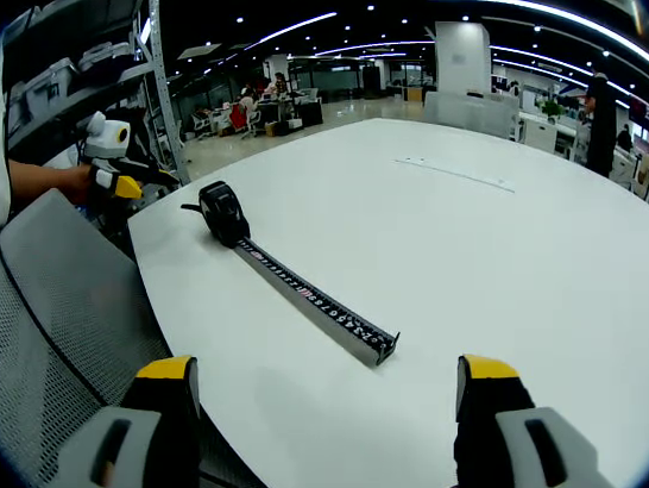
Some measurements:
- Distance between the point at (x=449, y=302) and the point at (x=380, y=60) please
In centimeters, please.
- about 671.5 cm
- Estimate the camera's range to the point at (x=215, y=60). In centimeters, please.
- about 452.7 cm
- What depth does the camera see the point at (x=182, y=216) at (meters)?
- about 0.463 m
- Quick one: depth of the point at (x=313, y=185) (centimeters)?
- about 48.8 cm
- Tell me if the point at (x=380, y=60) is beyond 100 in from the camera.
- yep
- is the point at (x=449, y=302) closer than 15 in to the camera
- yep
